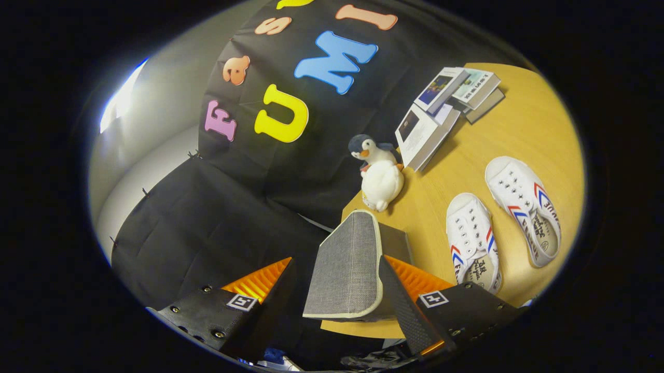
front-most of the spot at pixel (277, 105), the spot at pixel (268, 131): The spot at pixel (277, 105)
the spot at pixel (454, 172) to the spot at pixel (338, 92) straight line: 63.7cm
the spot at pixel (454, 172) depth (from camera): 34.7cm
Distance (the spot at pixel (277, 105), the spot at pixel (268, 131)): 18.4cm
measured depth of the spot at pixel (468, 149): 31.9cm
